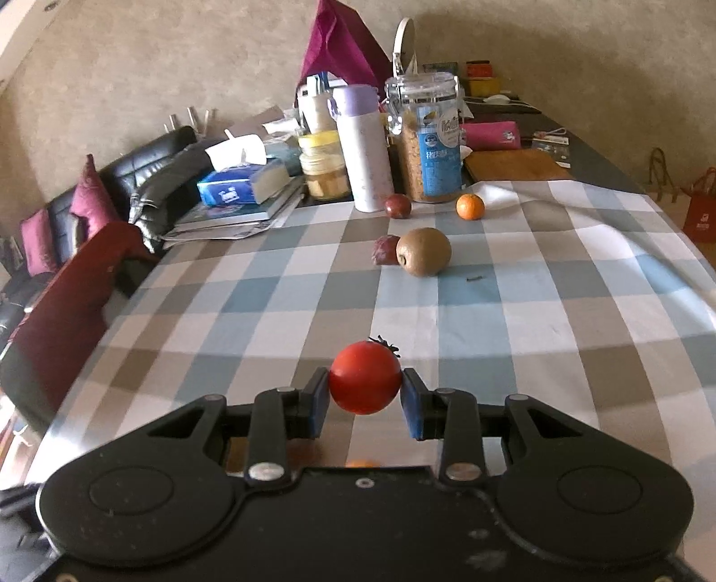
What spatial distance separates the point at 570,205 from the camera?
0.40 metres

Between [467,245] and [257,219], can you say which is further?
[257,219]

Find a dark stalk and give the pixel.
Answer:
(385, 344)

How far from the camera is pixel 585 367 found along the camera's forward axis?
0.23 meters

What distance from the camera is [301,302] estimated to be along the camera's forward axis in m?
0.37

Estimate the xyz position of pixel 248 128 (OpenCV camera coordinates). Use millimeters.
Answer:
(-449, -662, 1209)

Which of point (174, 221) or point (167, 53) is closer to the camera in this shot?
point (174, 221)

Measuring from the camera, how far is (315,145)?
0.51m

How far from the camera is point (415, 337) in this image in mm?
302

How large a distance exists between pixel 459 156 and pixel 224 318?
39.2cm

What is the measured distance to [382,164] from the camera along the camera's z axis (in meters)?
0.46

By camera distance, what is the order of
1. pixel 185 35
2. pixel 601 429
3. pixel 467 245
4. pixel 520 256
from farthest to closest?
pixel 185 35 > pixel 467 245 > pixel 520 256 > pixel 601 429

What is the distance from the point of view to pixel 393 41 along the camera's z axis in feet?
3.89

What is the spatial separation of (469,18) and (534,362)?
1512 mm

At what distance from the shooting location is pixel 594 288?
292 mm

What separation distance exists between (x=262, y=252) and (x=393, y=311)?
239mm

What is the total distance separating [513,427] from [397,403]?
191mm

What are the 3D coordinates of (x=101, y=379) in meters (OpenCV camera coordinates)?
(-0.340, 0.115, 0.337)
